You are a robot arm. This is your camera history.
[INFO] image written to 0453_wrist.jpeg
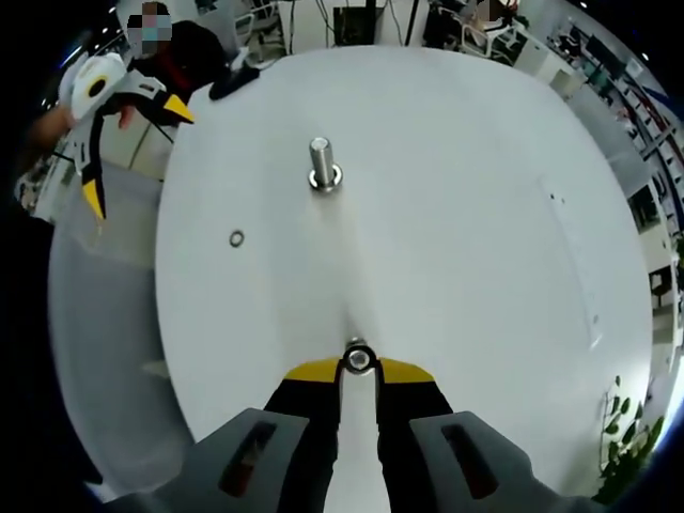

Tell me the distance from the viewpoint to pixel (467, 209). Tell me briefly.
Around 23.4cm.
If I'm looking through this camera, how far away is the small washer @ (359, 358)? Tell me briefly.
The depth is 12.3cm.
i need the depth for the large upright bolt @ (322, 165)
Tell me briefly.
I'd say 19.3cm.
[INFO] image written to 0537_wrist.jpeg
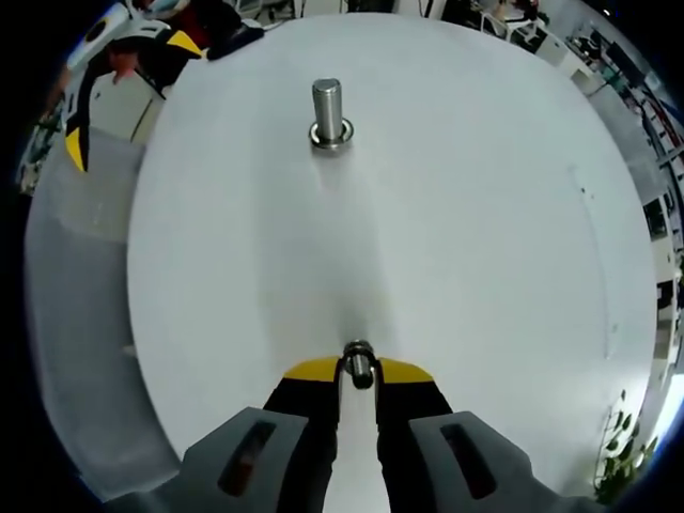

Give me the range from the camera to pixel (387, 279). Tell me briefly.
Looks like 15.8cm.
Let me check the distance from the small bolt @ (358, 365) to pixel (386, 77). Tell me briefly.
I'd say 28.9cm.
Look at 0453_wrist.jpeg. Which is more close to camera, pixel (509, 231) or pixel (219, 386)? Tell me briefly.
The nearer one is pixel (219, 386).
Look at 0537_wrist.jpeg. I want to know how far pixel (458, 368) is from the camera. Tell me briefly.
Estimated at 14.5cm.
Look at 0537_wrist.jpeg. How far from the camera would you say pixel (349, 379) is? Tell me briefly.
I'd estimate 14.4cm.
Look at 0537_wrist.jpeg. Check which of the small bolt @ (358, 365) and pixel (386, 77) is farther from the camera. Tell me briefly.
Pixel (386, 77) is further.
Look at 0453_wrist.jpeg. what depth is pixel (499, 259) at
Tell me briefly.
That's 21.8cm.
